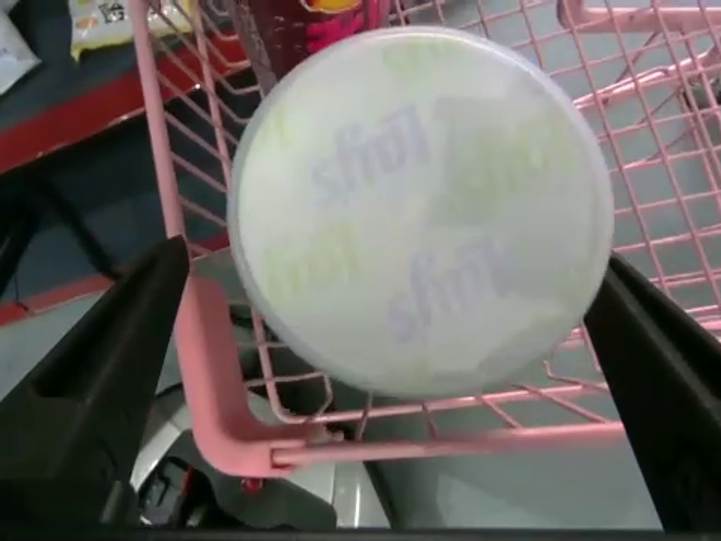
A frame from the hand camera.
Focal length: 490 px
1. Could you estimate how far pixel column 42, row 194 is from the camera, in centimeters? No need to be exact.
92 centimeters
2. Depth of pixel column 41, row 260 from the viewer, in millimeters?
919 millimeters
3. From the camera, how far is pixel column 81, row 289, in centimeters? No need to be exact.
92 centimeters
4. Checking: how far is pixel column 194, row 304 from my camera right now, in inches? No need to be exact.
8 inches
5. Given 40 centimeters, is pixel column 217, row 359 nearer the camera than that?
Yes
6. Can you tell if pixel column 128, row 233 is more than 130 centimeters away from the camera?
No
